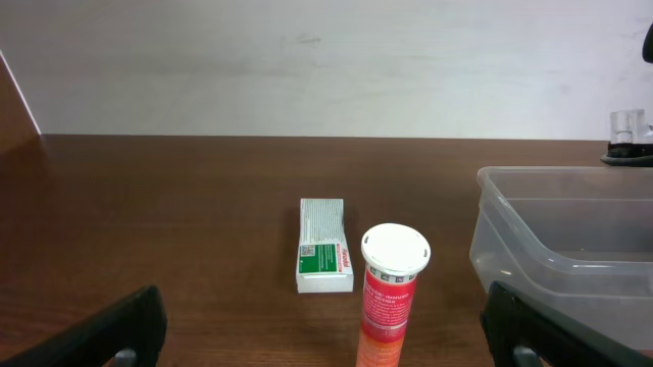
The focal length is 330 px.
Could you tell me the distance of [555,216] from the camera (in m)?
0.332

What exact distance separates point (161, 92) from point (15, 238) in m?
0.315

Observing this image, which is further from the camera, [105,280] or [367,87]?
[367,87]

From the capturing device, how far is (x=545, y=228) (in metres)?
0.340

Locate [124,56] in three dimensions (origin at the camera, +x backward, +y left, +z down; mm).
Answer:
(-555, 342, -216)

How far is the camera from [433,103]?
59.2 centimetres

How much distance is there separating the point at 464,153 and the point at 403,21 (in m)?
0.240

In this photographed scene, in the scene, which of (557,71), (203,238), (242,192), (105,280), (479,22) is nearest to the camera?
(105,280)

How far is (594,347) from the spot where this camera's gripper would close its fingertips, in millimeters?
61

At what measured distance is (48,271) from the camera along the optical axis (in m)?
0.329

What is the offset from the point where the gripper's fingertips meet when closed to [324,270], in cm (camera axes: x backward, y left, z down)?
(-20.0, 0.1, 4.3)

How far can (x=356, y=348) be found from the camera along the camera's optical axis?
26.2cm

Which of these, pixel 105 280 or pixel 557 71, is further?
pixel 557 71

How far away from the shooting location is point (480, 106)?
59.4 cm

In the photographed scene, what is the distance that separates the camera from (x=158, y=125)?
61.5 cm

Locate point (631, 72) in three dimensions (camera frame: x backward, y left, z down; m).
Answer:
(-0.562, -0.520, -0.191)

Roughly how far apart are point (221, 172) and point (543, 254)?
0.420 meters

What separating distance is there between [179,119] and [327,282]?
463mm

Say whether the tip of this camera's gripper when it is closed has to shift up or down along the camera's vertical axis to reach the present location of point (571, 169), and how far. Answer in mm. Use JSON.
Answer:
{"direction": "up", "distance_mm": 47}

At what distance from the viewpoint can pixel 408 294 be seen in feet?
0.543

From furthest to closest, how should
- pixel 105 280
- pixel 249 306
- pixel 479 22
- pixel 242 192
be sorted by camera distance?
pixel 479 22
pixel 242 192
pixel 105 280
pixel 249 306

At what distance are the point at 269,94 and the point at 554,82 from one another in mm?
497

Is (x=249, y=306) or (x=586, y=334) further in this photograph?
(x=249, y=306)

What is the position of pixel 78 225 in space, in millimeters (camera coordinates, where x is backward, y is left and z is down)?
(-391, 297, 50)

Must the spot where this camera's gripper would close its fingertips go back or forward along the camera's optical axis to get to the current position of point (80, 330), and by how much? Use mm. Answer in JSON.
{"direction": "back", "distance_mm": 28}

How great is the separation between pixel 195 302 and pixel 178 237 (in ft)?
0.340

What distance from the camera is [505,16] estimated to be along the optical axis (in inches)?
20.50
